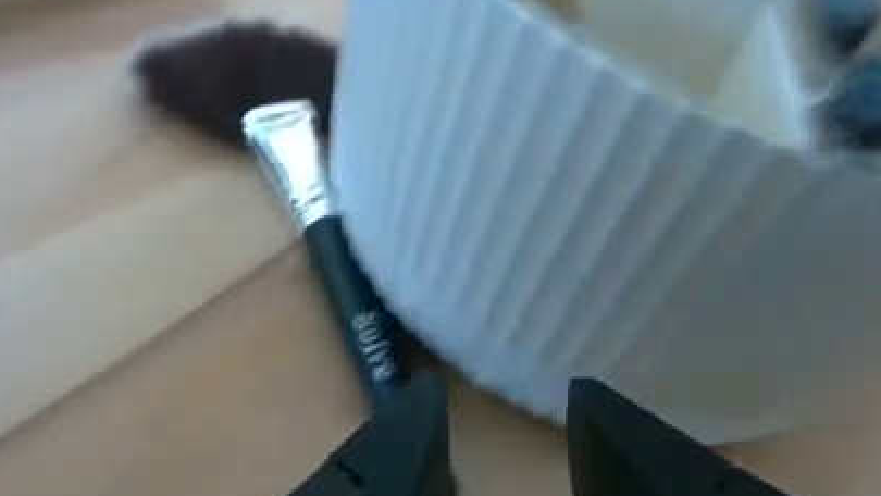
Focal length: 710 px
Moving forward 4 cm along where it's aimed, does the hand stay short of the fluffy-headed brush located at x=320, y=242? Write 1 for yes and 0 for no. 1
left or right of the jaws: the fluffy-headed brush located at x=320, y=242 left
